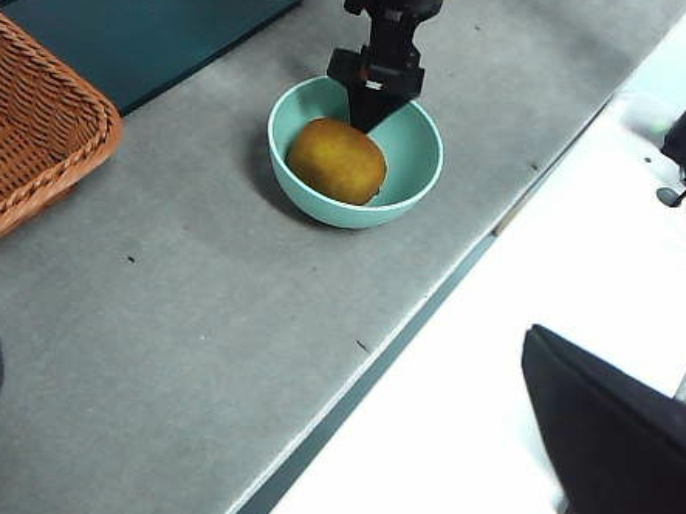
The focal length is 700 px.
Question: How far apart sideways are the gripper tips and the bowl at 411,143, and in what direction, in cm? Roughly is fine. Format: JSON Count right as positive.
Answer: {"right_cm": 10}

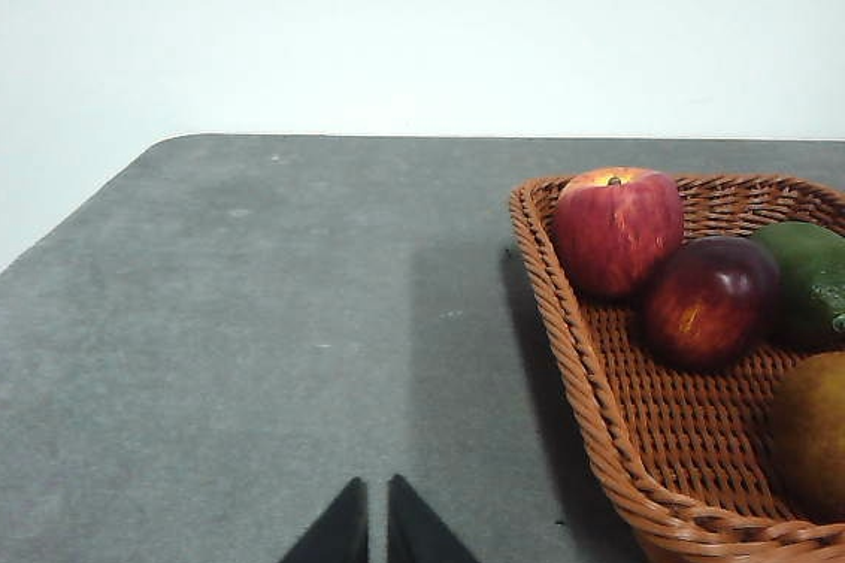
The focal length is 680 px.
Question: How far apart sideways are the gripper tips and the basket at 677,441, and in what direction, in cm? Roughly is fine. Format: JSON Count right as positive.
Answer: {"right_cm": 13}

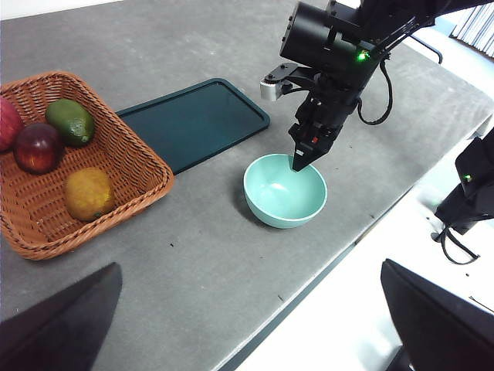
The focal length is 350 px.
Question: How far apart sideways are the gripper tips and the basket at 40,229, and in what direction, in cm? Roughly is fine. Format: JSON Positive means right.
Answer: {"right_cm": -26}

